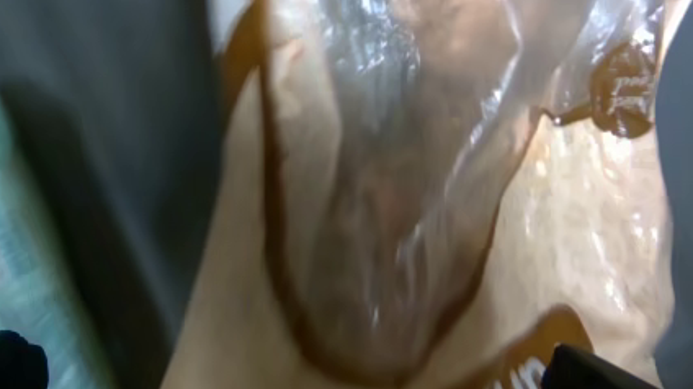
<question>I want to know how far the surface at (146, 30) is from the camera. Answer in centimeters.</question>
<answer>Roughly 12.0 cm from the viewpoint.</answer>
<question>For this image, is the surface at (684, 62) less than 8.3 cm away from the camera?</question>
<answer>no</answer>
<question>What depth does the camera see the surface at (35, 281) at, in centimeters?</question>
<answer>The surface at (35, 281) sits about 10.7 cm away.</answer>
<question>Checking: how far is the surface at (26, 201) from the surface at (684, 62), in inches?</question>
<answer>It's about 6.9 in.</answer>
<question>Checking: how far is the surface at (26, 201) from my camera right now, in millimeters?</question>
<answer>Maybe 107 mm.</answer>
